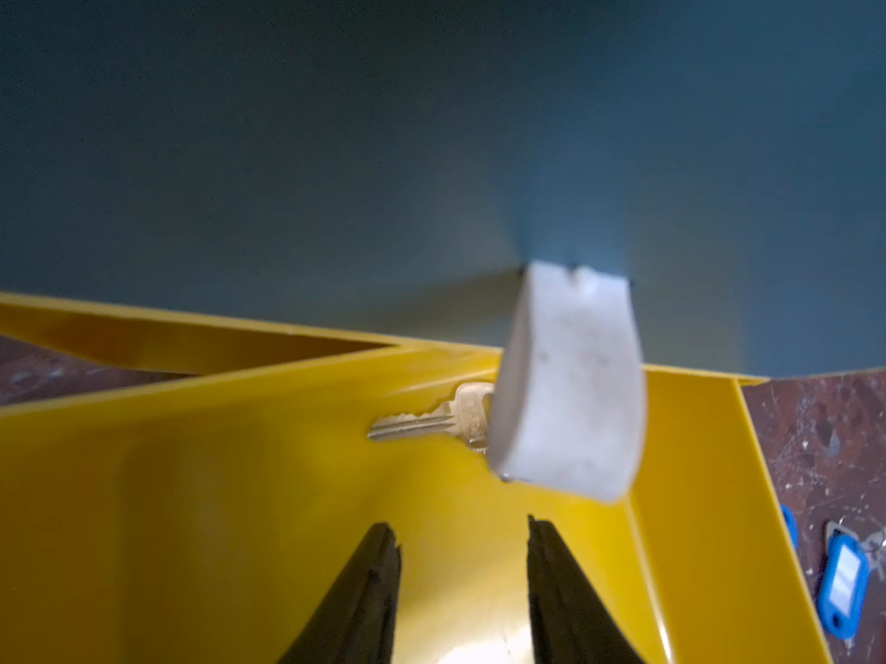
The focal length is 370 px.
1. Is the blue oval plastic key tag at (x=841, y=593) to the gripper's left or to its right?
right
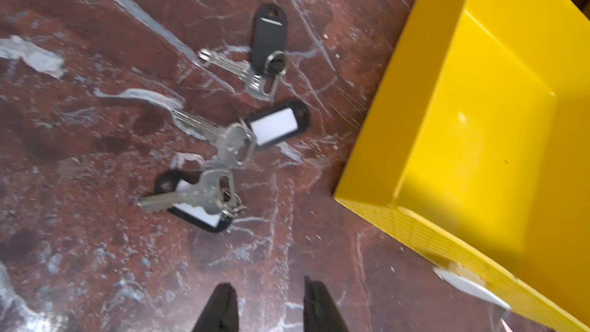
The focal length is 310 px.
2. Is the silver key at (x=240, y=67) to the gripper's left or to its right?
left
